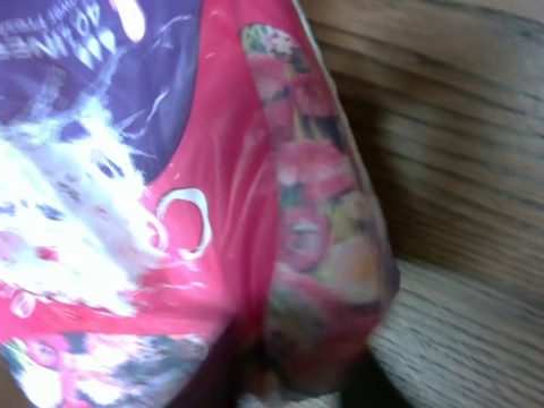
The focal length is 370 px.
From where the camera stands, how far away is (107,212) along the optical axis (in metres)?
0.09

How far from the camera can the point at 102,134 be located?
0.08m

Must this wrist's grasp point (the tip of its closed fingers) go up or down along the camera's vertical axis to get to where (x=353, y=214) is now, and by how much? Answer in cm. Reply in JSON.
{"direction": "up", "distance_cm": 3.2}

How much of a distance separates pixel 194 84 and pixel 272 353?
0.06 meters

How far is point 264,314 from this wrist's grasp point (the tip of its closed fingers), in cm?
2.2

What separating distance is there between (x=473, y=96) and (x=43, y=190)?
0.370ft

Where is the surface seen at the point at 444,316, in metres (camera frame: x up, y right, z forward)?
(-0.035, 0.053, 0.112)

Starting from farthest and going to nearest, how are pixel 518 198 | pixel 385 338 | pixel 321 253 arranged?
pixel 385 338 > pixel 518 198 > pixel 321 253

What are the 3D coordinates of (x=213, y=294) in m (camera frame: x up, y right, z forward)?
(-0.020, -0.013, 0.080)

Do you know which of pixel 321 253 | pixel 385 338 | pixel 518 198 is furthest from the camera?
pixel 385 338

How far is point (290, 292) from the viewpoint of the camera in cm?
7.4

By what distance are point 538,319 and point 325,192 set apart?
7.7cm

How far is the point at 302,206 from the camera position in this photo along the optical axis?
0.245ft

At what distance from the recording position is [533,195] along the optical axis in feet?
0.31

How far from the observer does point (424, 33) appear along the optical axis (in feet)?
0.33

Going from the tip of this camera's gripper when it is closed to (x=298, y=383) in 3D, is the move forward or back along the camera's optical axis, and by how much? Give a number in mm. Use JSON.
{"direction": "back", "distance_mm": 17}

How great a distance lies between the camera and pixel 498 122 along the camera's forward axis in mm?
96

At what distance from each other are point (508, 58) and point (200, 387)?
104 millimetres

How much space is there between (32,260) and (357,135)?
9.6 cm

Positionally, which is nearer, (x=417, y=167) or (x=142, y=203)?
(x=142, y=203)

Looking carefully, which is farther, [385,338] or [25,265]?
[385,338]

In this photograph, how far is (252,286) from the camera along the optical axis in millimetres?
77

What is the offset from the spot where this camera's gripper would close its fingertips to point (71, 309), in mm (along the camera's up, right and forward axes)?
(6, -54, 1)

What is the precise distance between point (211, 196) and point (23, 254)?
5.8 centimetres

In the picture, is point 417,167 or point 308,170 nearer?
point 308,170

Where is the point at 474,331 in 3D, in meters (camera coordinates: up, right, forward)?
(-0.039, 0.061, 0.109)

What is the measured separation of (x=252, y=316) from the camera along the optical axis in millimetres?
77
